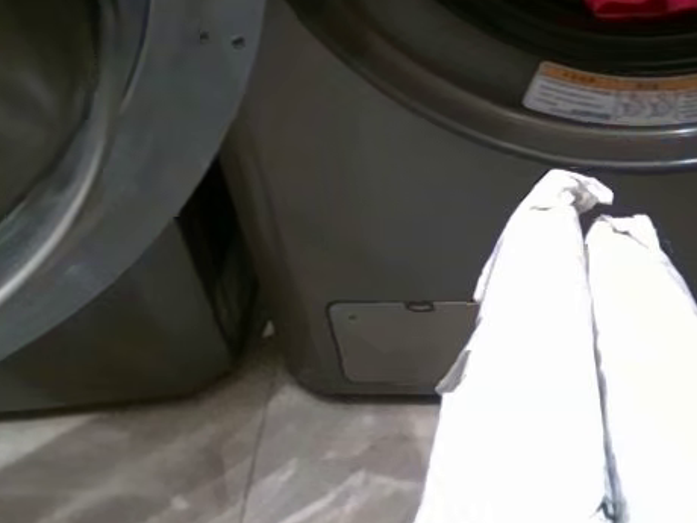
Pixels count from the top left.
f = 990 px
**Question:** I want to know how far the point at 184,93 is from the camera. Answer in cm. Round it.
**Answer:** That's 61 cm.

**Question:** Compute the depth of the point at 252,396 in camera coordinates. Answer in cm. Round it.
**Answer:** Depth: 100 cm.

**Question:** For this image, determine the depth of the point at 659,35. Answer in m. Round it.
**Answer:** Roughly 0.71 m.

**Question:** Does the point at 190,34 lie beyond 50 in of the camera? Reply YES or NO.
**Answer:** NO

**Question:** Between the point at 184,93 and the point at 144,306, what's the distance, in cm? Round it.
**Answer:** ~35 cm

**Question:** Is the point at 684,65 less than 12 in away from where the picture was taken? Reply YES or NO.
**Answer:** NO

